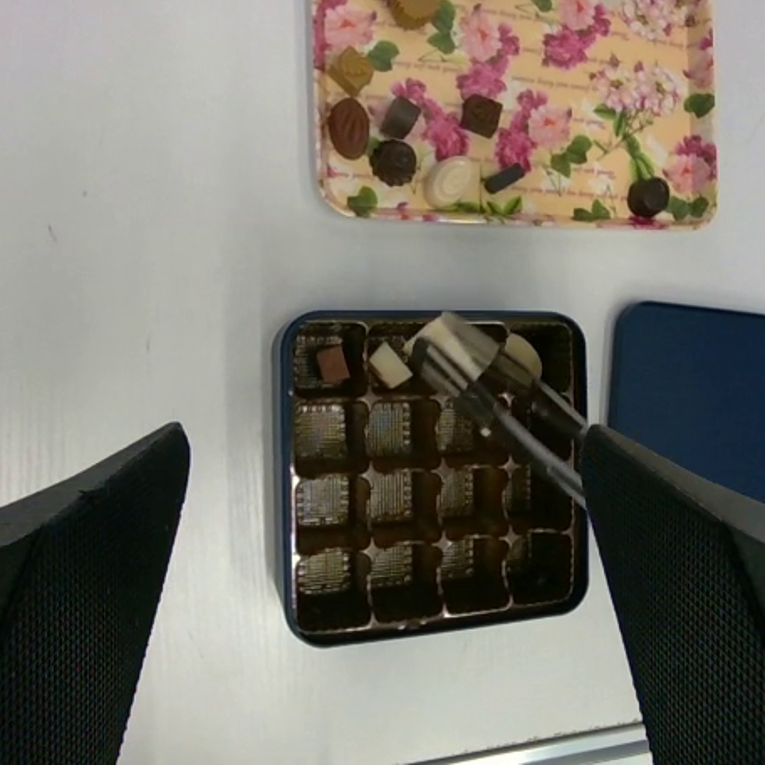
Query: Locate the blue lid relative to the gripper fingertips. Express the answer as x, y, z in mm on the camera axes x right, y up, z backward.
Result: (238, 3, -342)
